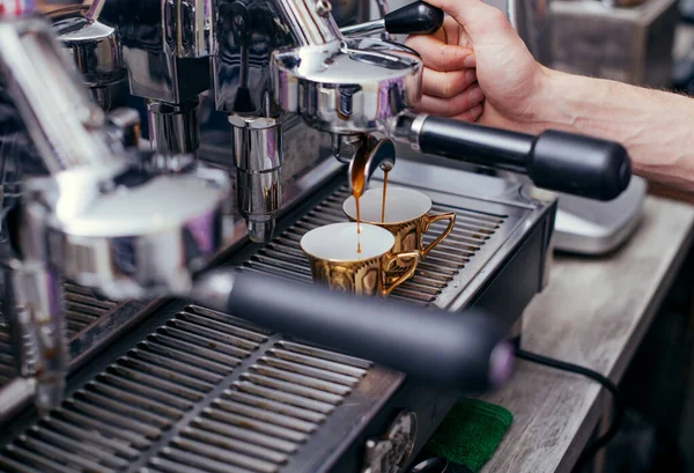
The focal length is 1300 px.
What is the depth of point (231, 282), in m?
0.685
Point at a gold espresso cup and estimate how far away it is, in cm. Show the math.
Pixel: (357, 259)
Endpoints: (301, 245), (414, 271)
Size in the image = sqrt((414 - 301)^2 + (271 - 245)^2) = 116 px
True size ≈ 7.8 cm
Depth = focal length * true size / size in the image = 1300 * 7.8 / 116 = 87.4 cm
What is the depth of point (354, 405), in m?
0.784
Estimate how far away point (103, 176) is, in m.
0.624
